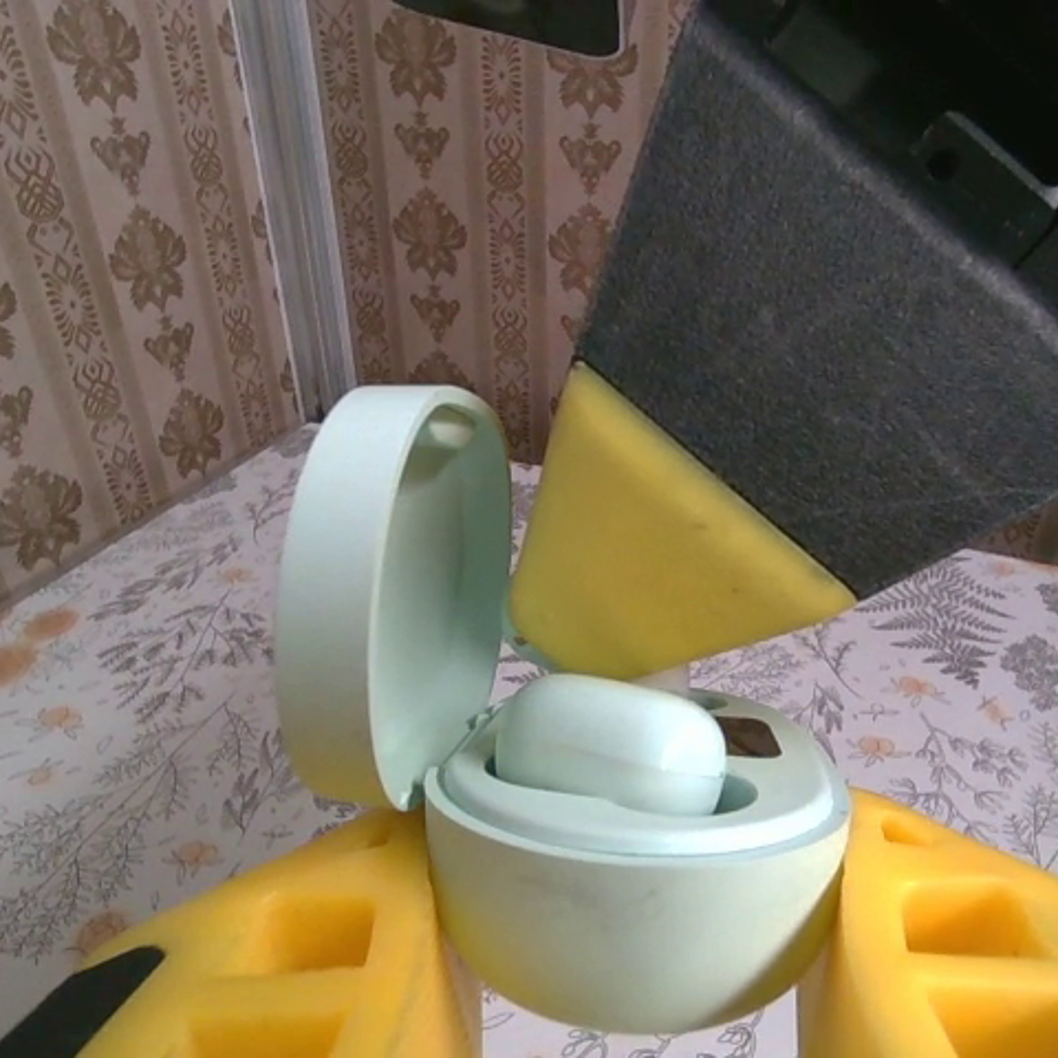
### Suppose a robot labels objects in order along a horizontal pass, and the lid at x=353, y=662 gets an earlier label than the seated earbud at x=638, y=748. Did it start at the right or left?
left

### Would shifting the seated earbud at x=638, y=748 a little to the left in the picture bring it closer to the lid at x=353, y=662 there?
yes

